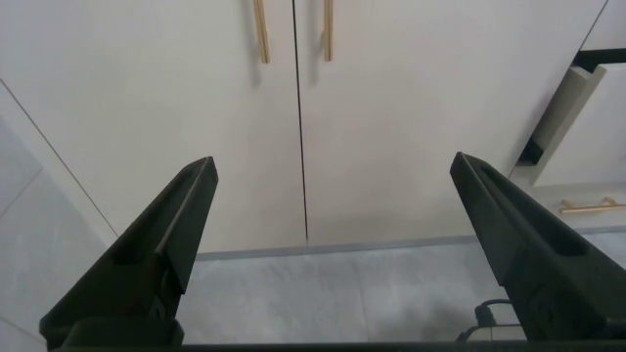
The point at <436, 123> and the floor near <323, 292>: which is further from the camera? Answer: The floor near <323, 292>.
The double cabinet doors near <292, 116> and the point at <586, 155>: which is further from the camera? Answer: The point at <586, 155>.
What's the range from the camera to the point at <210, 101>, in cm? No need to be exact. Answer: 44 cm.
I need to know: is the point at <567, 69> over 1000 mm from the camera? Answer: Nope.
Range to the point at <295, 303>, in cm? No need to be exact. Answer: 71 cm.
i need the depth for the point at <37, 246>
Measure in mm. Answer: 494 mm.
